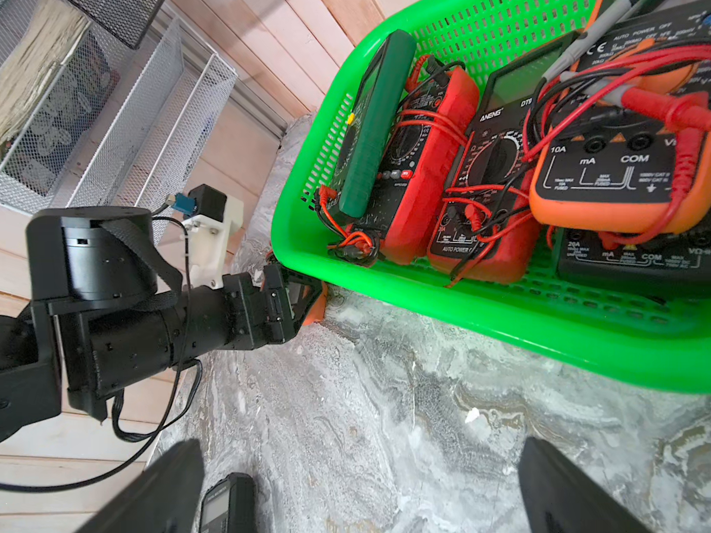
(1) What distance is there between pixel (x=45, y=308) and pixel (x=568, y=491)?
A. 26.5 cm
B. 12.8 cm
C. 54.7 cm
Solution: A
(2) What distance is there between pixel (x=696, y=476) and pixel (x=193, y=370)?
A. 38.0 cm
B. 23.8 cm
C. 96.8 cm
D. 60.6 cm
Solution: D
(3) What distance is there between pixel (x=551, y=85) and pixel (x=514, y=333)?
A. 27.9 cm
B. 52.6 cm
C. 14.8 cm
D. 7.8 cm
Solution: C
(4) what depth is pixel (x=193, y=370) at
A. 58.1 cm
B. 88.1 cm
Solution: A
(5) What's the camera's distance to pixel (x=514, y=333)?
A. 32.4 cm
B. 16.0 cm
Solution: B
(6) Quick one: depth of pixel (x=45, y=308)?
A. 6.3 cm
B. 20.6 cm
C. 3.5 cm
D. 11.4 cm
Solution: B
